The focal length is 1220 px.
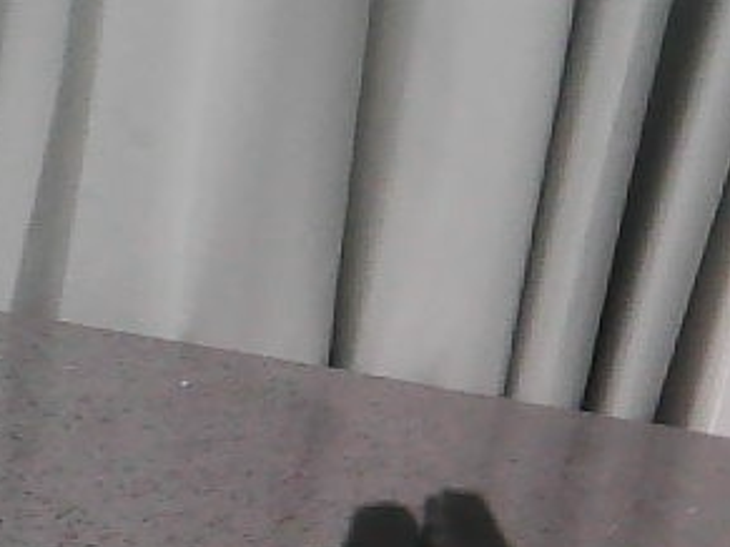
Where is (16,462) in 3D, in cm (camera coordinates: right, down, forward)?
(-15.2, 8.3, 55.1)

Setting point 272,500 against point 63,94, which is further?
point 63,94

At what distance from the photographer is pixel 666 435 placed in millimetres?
746

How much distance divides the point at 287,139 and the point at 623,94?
196 millimetres

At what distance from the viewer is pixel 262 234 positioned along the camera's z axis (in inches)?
28.44

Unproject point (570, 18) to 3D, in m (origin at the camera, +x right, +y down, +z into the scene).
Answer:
(0.117, -0.144, 0.688)

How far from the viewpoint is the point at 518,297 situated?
2.429 feet

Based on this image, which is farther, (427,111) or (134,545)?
(427,111)

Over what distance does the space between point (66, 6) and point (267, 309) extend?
0.684ft

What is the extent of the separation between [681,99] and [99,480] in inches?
15.87

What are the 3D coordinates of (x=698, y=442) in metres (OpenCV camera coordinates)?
(0.204, 0.103, 0.742)

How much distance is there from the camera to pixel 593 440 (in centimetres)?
71.2

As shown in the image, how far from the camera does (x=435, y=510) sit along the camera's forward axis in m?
0.113

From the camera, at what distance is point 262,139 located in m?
0.706

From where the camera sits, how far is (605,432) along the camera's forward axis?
730 mm

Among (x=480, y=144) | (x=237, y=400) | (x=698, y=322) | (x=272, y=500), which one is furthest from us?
(x=698, y=322)

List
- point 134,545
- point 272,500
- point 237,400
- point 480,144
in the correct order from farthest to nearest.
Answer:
point 480,144, point 237,400, point 272,500, point 134,545

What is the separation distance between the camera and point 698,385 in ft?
2.533

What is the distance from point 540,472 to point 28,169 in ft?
1.125

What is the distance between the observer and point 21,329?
70.3 centimetres

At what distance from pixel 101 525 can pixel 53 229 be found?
279mm

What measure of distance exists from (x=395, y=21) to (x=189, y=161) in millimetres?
145

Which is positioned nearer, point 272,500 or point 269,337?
point 272,500
